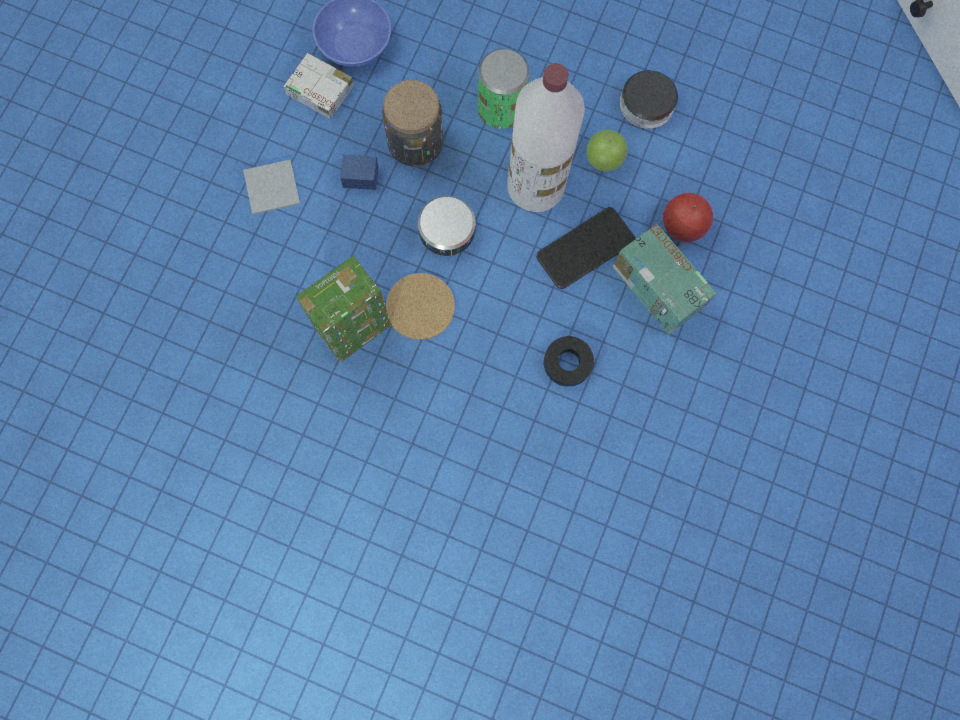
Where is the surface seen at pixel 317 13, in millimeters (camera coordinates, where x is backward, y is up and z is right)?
(-1399, 535, -251)

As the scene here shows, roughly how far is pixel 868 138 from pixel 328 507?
995 millimetres

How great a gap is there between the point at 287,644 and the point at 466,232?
626mm

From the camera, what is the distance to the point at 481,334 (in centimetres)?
132.4

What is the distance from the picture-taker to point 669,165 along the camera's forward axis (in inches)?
54.86

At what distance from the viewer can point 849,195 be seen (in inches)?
54.60

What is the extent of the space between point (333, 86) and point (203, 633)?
0.82m

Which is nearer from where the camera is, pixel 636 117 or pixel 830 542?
pixel 830 542

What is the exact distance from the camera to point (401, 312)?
132.6 cm

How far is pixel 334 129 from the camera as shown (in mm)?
1398

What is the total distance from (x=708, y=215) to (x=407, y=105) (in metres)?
0.46

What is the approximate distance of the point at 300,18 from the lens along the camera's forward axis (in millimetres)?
1443

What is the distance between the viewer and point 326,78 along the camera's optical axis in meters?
1.39

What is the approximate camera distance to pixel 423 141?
130.7cm

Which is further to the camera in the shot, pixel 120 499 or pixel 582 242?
pixel 582 242

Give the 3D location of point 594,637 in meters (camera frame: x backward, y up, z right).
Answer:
(-1.226, -0.376, 0.155)

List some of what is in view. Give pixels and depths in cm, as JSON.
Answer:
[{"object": "box", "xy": [318, 85], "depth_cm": 138.7}, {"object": "can", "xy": [446, 225], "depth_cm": 132.6}]

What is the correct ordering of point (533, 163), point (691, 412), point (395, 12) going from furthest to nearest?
point (395, 12) > point (691, 412) > point (533, 163)
